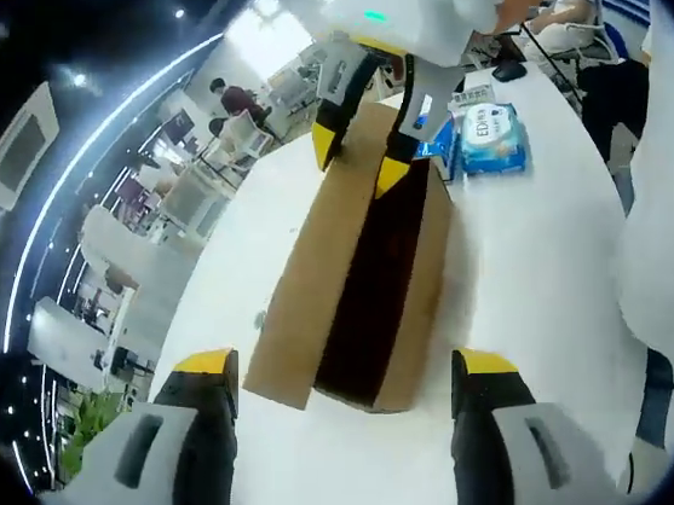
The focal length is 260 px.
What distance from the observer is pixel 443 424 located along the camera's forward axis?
0.205m

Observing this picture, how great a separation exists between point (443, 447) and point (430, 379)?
8.3 centimetres

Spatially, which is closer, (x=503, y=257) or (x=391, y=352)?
(x=391, y=352)

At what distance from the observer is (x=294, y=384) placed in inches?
5.63

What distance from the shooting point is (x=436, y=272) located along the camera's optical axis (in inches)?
11.02

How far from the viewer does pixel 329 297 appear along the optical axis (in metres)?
0.167

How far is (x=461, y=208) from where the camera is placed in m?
0.331

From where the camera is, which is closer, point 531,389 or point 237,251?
point 531,389

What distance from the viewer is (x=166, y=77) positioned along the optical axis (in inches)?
131.85

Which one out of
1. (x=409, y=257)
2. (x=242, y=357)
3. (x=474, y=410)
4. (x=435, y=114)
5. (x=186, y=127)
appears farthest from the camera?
(x=186, y=127)

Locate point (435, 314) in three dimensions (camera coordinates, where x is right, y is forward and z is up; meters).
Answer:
(0.114, 0.276, -0.074)

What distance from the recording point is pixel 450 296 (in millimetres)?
281

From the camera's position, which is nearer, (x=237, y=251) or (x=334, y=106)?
(x=334, y=106)

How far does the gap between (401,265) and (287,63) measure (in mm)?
5023

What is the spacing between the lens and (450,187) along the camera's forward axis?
0.362 m

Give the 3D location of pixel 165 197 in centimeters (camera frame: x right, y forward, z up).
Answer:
(-129.6, 156.7, 39.8)

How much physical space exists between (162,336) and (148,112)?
17.136 feet

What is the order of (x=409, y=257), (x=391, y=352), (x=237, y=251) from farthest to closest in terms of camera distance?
(x=237, y=251), (x=409, y=257), (x=391, y=352)

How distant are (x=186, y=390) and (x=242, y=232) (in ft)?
2.424

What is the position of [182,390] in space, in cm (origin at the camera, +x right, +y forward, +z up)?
(-5.6, 7.0, -5.1)

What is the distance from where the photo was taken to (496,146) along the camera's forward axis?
283 millimetres

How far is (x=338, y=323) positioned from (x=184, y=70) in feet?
20.144

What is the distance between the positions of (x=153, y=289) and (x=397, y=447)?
121.5 centimetres
